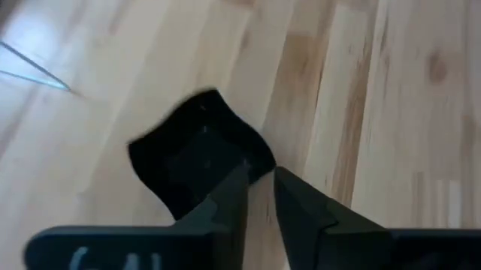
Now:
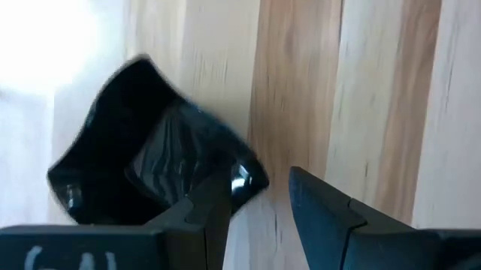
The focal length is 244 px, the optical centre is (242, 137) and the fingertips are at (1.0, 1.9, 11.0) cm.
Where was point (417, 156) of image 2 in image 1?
[353, 177]
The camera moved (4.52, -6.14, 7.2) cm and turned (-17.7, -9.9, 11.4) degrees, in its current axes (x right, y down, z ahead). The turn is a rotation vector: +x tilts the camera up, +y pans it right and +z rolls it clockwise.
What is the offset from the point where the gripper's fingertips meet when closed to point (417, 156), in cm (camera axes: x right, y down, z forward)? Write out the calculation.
Same point in image 1: (353, 177)
Lens distortion: small
With the camera's turn undone = (353, 177) rotated by (17.7, 9.9, -11.4) degrees = (409, 71)
Disparity in y = 71 - 156 = -85 px
Pixels from centre = 71 - 137 = -66 px
Depth = (focal length × move down - pixels from centre × move ahead) / disparity = (244 × (-6.14) - (-66) × 7.2) / (-85) = (-1498.16 - (-475.2)) / (-85) = -1022.96 / (-85) = 12.0 cm
Right of the camera = (x - centre x) × depth / focal length = (417 - 242) × 12.0 / 244 = 8.6 cm
Down from the camera = (y - centre y) × depth / focal length = (156 - 137) × 12.0 / 244 = 0.9 cm
From the fingertips = (right, down, depth) - fingertips = (8.6, 0.9, 12.0) - (1.0, 1.9, 11.0) = (7.6, -1.0, 1.0) cm
If I closed now, would that point be between the fingertips? no
